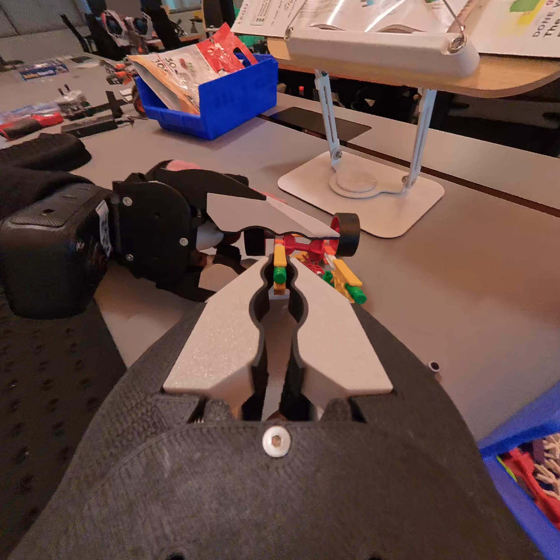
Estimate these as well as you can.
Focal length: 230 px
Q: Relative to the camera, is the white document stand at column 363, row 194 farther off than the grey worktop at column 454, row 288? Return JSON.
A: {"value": true}
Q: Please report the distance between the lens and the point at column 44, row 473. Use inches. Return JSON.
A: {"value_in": 6.3}
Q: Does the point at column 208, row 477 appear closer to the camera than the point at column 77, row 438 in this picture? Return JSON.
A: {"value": true}
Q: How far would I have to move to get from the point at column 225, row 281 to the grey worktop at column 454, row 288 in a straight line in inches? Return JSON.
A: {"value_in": 9.4}
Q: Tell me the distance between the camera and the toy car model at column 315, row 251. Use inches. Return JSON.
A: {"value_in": 7.3}
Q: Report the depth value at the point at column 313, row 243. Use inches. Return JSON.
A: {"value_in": 7.3}
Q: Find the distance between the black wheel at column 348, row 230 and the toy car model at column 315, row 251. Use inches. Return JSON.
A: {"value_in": 1.5}
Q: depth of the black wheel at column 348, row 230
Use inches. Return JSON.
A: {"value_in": 7.8}
